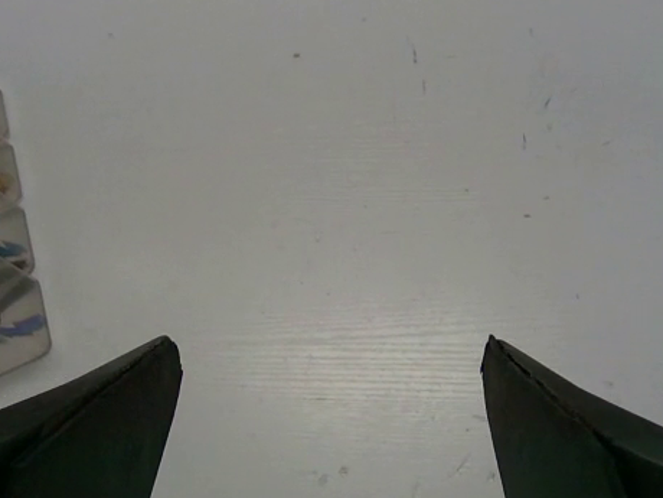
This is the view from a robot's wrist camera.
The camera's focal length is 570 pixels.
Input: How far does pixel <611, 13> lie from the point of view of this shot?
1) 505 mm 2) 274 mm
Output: 1) 505 mm
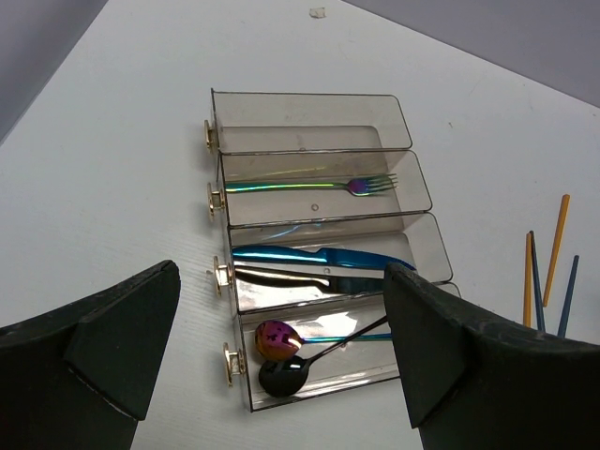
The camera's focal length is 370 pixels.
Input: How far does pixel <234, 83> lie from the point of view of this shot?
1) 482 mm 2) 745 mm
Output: 1) 482 mm
